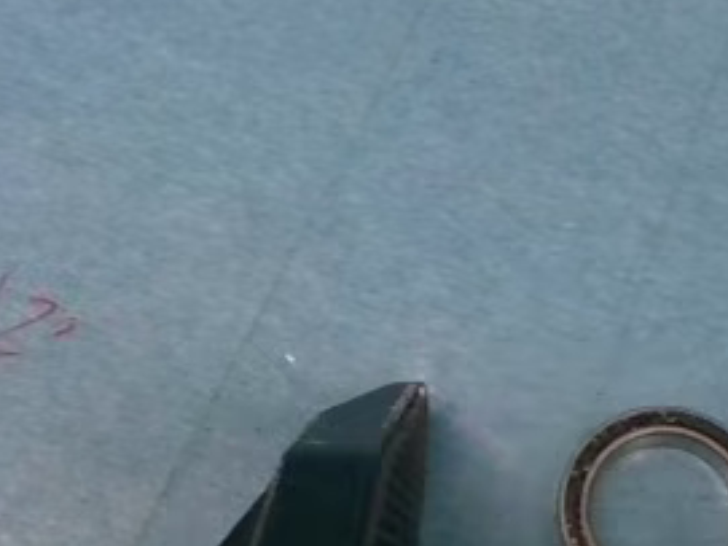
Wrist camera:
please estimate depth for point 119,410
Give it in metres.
About 0.115 metres from the camera.

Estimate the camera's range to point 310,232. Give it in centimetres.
Roughly 12.4 centimetres from the viewpoint.

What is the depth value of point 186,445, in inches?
Roughly 4.5 inches.

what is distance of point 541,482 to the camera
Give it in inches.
Close to 4.2 inches.

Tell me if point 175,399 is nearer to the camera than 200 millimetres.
Yep

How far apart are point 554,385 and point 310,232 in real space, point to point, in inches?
Roughly 1.3 inches.

